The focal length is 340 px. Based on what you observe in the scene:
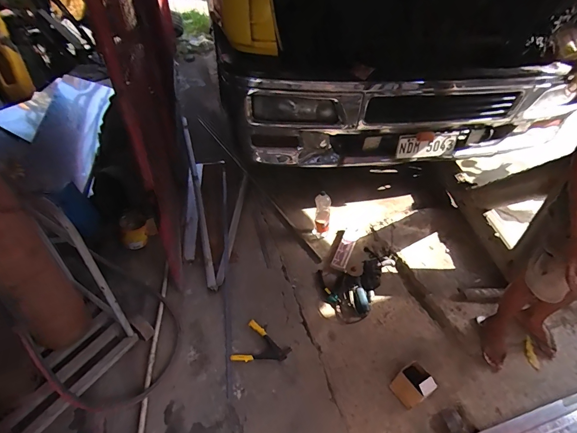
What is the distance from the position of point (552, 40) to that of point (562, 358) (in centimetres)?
193.2

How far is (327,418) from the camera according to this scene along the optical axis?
52.37 inches

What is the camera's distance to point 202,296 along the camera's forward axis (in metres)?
1.797

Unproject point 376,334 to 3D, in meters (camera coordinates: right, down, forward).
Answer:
(0.426, 0.571, 1.643)

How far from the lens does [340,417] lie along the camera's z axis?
4.345 ft

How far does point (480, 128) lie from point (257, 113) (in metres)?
1.485

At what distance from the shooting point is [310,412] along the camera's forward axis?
1.355 metres

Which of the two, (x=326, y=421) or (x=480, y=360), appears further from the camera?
(x=480, y=360)

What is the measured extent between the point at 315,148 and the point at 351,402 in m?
1.349

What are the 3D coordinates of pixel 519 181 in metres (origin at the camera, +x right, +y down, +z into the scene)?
(1.300, -0.200, 1.900)

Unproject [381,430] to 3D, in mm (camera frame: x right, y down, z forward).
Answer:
(371, 851, 1346)

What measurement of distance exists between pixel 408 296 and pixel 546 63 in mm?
1819

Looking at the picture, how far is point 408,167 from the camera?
2.760 metres

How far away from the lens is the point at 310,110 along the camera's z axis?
5.999 feet

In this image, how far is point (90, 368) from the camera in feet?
4.804

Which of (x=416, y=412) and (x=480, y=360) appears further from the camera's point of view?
(x=480, y=360)

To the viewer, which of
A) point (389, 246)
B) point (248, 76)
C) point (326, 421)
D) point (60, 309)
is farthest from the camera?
point (389, 246)

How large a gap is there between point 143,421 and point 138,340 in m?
0.349

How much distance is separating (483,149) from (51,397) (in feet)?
9.353

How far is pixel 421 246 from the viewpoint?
2111 mm

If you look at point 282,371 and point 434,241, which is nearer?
point 282,371

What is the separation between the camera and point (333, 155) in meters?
2.083

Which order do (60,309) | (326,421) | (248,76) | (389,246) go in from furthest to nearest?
(389,246), (248,76), (60,309), (326,421)
